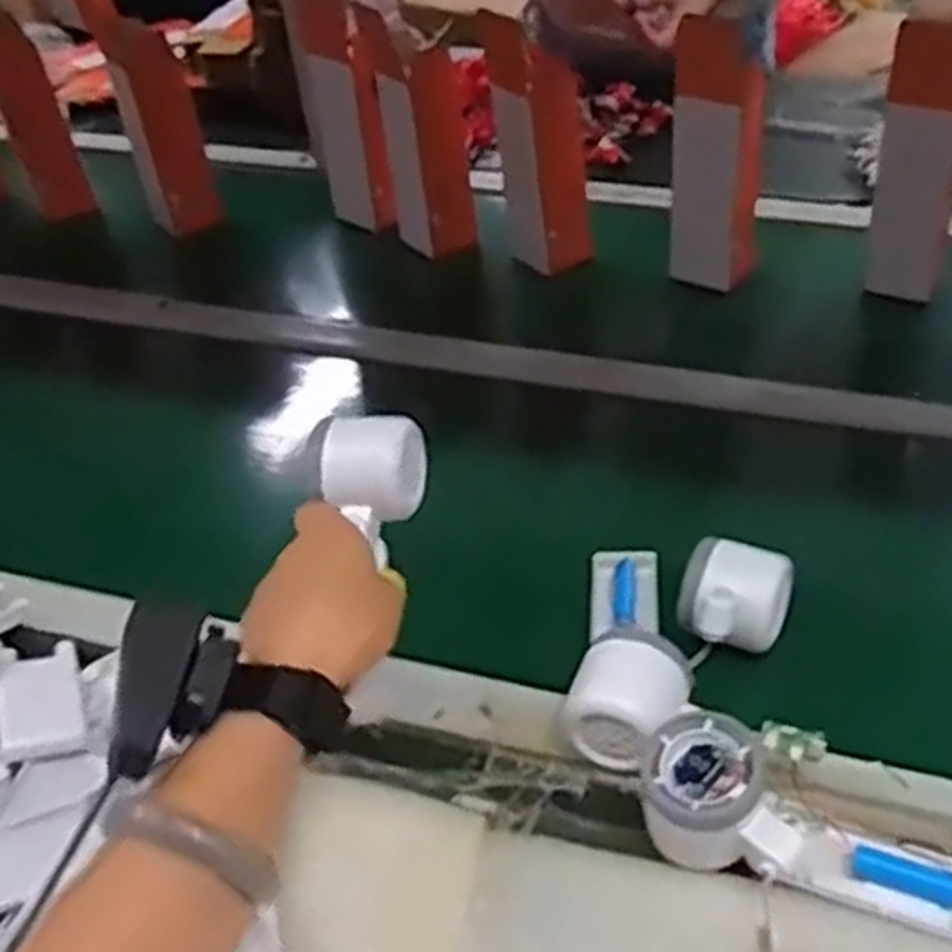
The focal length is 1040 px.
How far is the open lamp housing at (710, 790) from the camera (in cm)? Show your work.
Opposite edges: (648, 836), (801, 836)
Physical size ≈ 7.4 cm
Size in the image = 801 - 648 = 153 px
Distance from the camera = focal length × physical size / size in the image = 1040 × 7.4 / 153 = 50.3 cm
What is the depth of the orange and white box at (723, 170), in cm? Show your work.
Opposite edges: (720, 16), (712, 290)
Physical size ≈ 24.4 cm
Size in the image = √((720 - 712)² + (290 - 16)²) = 274 px
Distance from the camera = focal length × physical size / size in the image = 1040 × 24.4 / 274 = 92.6 cm
